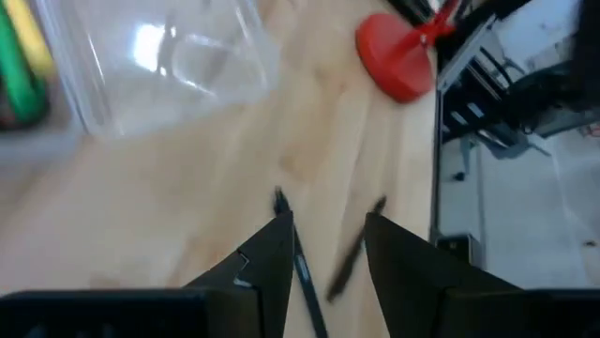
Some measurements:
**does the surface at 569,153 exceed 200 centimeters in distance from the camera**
Yes.

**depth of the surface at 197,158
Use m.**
The surface at 197,158 appears at a camera distance of 0.244 meters.

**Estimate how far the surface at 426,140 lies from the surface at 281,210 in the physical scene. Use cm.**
The surface at 426,140 lies at a distance from the surface at 281,210 of about 29.5 centimeters.

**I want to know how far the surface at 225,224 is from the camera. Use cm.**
The distance between the lens and the surface at 225,224 is 24.0 centimeters.

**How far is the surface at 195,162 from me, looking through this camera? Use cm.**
In camera coordinates, the surface at 195,162 has a depth of 24.2 centimeters.

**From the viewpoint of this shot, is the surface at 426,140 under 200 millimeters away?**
No.

